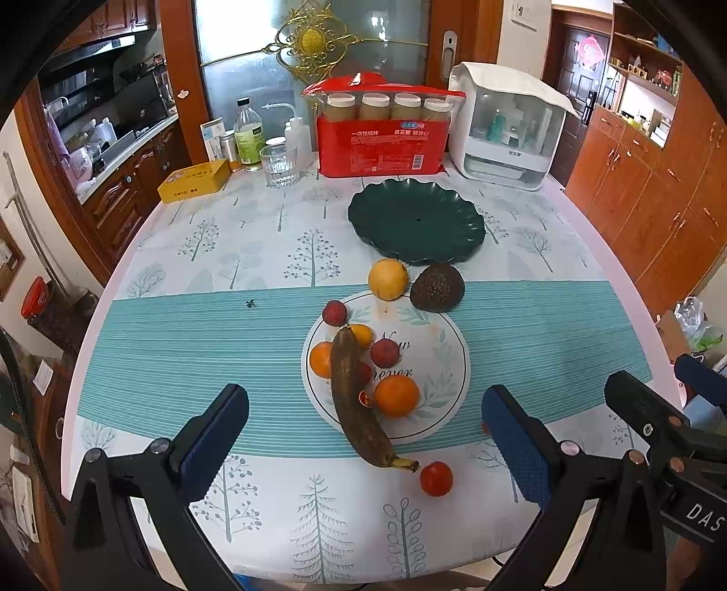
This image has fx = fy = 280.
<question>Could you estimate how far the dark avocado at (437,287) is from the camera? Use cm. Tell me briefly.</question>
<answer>Roughly 33.1 centimeters from the viewpoint.</answer>
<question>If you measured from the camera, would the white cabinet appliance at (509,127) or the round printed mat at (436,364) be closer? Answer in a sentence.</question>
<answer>The round printed mat is nearer the lens.</answer>
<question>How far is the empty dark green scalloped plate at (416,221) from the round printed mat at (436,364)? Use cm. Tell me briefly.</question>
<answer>26.8 centimeters or so.</answer>
